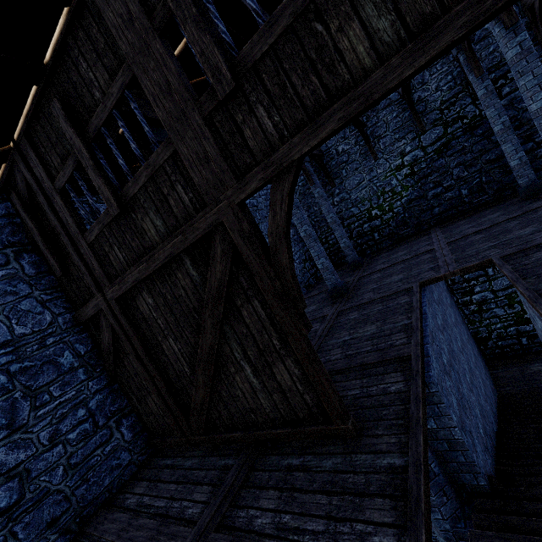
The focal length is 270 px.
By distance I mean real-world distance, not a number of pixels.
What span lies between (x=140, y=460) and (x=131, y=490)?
71 cm

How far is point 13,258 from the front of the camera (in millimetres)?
4926

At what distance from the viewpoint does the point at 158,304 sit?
4062mm

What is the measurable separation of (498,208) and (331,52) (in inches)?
412

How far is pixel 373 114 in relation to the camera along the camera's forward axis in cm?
1212

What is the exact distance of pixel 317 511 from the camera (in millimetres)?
2596

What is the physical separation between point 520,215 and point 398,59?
8364 millimetres

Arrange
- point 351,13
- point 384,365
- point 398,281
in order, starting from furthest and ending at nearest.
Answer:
point 398,281, point 384,365, point 351,13

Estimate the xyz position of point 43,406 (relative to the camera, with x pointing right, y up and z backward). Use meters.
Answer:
(-3.76, -2.23, -4.48)

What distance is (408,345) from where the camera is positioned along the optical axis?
4.35m

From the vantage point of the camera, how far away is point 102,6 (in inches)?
113

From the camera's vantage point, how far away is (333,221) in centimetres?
1175

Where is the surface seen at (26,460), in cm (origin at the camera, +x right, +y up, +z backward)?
(-370, -287, -411)

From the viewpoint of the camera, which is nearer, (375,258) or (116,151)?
(116,151)

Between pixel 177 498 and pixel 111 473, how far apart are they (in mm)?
1884

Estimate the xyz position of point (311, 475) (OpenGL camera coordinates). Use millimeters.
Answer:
(448, -2279, -3020)

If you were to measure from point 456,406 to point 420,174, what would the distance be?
1077 centimetres

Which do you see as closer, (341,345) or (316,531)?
(316,531)

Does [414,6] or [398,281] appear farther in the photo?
[398,281]

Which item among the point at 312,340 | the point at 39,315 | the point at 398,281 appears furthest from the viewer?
the point at 398,281

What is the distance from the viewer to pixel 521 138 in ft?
32.5

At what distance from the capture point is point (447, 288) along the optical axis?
12.4 meters

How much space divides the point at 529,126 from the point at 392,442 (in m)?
12.7
